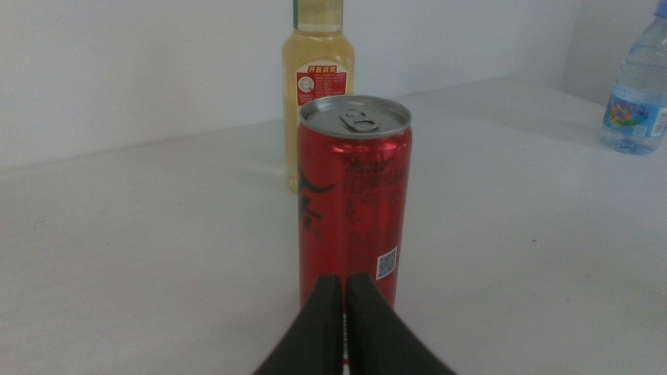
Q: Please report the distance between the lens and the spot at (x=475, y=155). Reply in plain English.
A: That's 55.6 centimetres.
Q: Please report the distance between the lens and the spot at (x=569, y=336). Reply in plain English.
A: That's 30.6 centimetres.
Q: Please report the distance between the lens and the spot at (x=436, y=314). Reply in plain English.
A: That's 32.4 centimetres.
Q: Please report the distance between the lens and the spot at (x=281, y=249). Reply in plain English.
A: That's 38.7 centimetres.
